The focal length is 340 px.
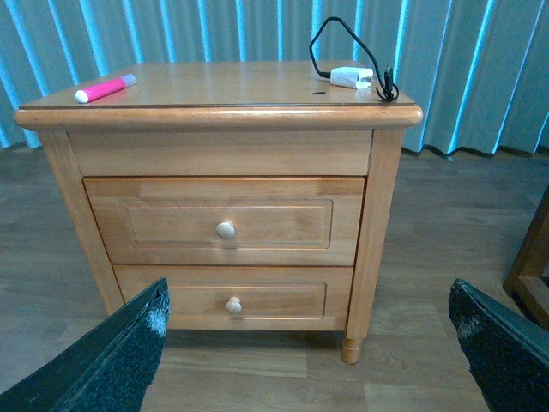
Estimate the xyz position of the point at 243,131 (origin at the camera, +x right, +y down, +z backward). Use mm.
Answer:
(-39, -95, -412)

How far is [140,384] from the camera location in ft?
0.270

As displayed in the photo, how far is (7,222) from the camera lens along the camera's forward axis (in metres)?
1.112

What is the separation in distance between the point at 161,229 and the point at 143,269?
87mm

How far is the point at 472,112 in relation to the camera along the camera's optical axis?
143.7 centimetres

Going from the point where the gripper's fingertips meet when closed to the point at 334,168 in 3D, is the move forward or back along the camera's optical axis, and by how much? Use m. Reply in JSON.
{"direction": "forward", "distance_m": 0.337}

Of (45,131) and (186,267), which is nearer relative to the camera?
(45,131)

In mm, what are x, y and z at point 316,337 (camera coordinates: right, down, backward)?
(86, 264, -706)

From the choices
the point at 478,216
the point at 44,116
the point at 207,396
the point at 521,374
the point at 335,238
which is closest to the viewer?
the point at 521,374

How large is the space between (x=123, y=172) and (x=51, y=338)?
0.499 metres

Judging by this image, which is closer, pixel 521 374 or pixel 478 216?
pixel 521 374

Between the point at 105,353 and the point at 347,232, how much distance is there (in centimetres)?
44.1

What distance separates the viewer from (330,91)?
453 millimetres

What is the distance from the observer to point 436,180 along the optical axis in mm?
1304

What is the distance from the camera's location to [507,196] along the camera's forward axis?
1205 mm

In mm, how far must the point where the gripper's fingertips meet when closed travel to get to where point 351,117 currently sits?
329

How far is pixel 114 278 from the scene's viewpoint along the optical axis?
54.5 centimetres

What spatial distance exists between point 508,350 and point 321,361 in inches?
25.20

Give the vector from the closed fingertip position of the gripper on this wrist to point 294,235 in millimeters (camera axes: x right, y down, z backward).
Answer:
(20, 14, -394)

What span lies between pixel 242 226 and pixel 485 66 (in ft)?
4.428

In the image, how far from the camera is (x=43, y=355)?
2.238 feet

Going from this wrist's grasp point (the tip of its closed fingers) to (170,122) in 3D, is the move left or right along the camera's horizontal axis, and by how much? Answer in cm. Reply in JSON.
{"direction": "left", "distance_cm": 13.0}

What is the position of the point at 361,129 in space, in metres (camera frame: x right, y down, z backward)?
(0.102, -0.096, -0.405)

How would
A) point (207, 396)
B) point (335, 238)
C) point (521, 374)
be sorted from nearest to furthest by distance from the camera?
point (521, 374)
point (335, 238)
point (207, 396)

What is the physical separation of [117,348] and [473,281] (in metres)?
0.943

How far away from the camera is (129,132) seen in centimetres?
41.7

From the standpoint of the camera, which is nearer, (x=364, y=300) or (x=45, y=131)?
(x=45, y=131)
